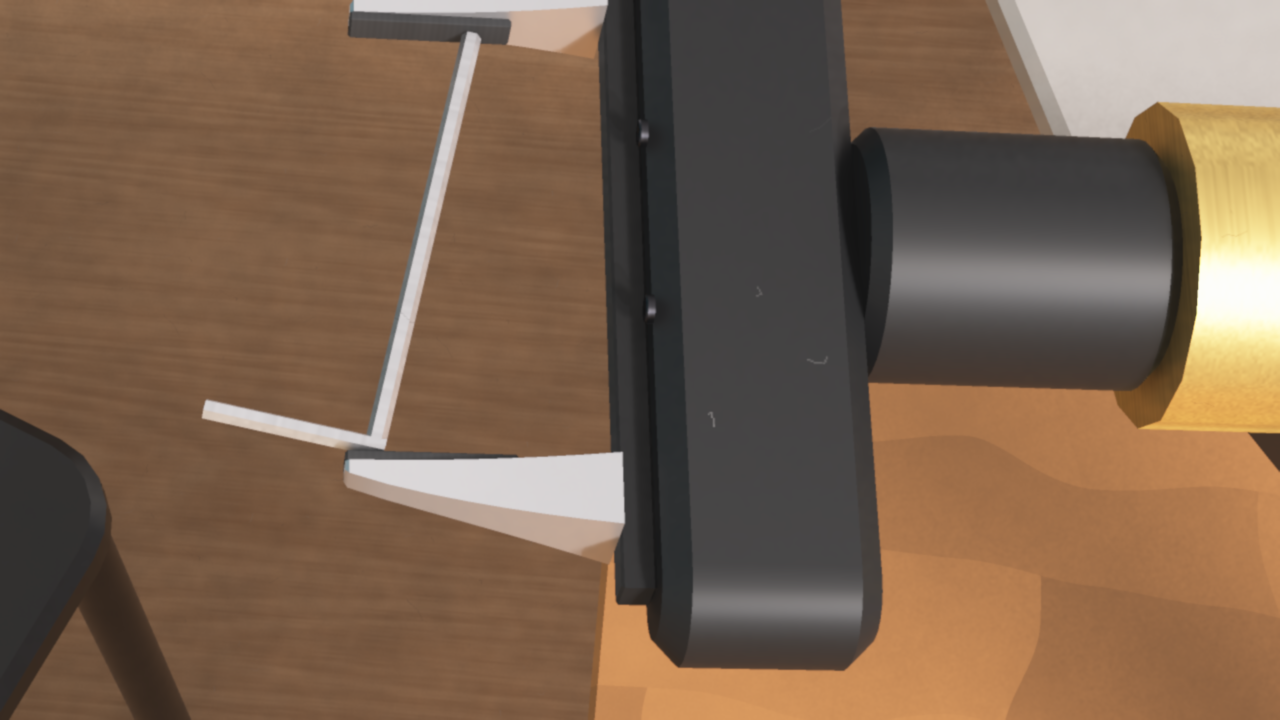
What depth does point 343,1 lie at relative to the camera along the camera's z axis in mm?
1943

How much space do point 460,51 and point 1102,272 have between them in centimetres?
12.0

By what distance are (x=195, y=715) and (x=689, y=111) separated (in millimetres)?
1299

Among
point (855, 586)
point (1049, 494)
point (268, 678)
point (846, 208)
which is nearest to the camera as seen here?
point (855, 586)

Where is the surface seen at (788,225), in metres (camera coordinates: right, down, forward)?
(0.025, -0.023, 0.512)

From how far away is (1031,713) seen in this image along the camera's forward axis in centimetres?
85.4

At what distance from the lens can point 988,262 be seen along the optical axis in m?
0.51

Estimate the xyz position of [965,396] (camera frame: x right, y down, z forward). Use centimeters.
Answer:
(9.7, 1.1, 89.0)

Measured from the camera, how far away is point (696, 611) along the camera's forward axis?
0.48m

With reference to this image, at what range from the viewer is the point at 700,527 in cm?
48.5

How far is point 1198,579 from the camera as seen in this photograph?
871 mm

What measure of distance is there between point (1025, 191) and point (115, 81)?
147.0 cm

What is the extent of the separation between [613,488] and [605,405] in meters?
1.35

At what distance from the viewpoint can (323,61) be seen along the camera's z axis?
192.7 centimetres

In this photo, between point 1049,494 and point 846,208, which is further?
point 1049,494

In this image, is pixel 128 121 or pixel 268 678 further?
pixel 128 121

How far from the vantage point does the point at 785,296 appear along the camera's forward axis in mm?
506
